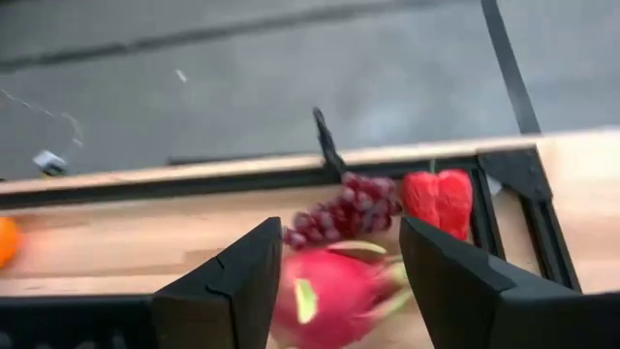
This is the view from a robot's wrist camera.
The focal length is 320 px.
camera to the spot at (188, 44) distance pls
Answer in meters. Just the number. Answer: 1.69
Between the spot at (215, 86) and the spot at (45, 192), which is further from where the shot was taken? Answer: spot at (215, 86)
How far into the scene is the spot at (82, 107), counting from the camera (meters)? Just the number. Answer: 1.63
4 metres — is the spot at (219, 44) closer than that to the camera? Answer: Yes.
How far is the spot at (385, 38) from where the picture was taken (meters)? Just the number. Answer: 1.44
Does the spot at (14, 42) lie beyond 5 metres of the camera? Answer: No.
